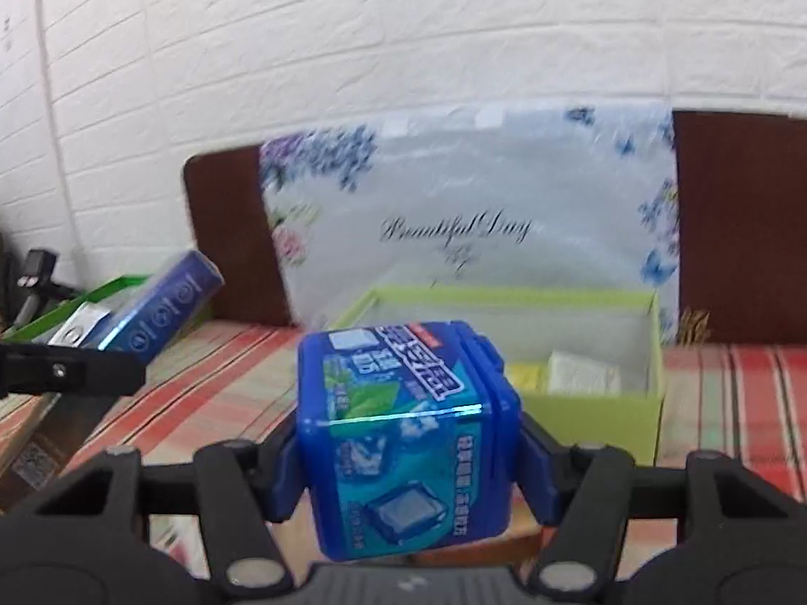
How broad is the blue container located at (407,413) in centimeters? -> about 4.8cm
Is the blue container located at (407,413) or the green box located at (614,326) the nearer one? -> the blue container
